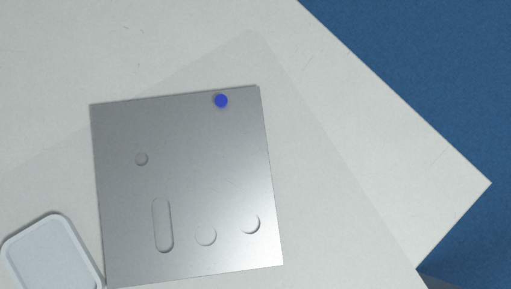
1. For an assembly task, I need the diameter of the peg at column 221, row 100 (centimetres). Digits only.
1.3
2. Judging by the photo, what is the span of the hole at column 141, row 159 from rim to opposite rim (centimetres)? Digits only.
1.3
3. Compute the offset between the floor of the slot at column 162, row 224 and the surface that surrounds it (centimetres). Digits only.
0.7
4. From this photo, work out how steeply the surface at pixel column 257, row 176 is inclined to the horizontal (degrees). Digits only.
0
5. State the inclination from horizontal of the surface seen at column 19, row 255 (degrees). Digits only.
0
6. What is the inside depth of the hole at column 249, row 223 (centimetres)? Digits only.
0.5
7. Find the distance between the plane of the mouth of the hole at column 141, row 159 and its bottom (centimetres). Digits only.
0.8
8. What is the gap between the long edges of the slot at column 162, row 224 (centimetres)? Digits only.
1.8
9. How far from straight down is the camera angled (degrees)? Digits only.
8
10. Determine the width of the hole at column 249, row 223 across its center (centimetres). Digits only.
2.1
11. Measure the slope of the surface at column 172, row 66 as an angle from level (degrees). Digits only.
0
